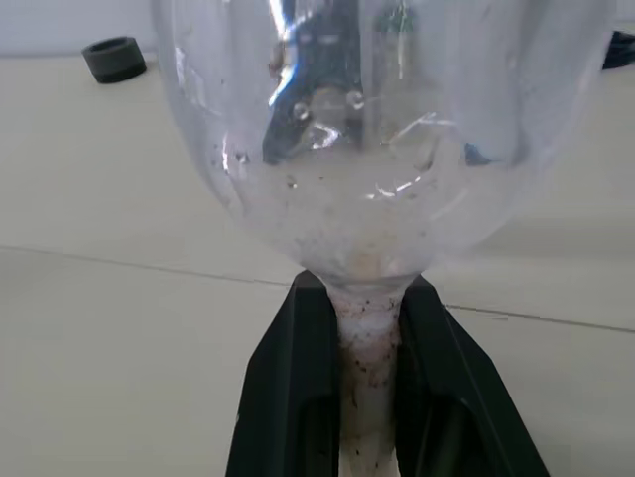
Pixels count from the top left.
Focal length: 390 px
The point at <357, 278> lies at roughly 7 cm from the camera.
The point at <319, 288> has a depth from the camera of 7 cm.
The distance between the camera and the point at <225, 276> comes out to 20 cm.
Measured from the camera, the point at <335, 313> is 7 cm away.
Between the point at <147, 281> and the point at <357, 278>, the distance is 17 cm.
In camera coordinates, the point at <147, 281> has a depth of 21 cm.
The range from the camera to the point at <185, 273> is 21 cm.
